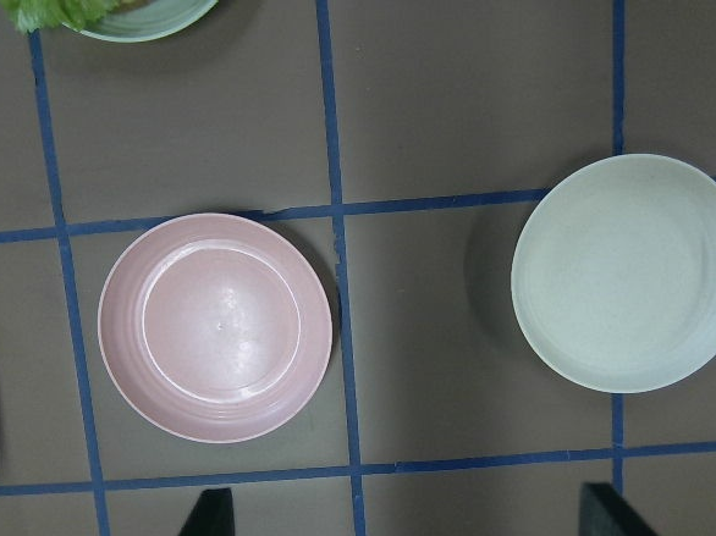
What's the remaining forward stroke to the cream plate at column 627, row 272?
0.339 m
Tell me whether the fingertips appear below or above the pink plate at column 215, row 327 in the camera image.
Below
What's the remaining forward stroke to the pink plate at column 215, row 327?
0.347 m
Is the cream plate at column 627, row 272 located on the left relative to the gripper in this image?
Nope
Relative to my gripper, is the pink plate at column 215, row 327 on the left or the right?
Left
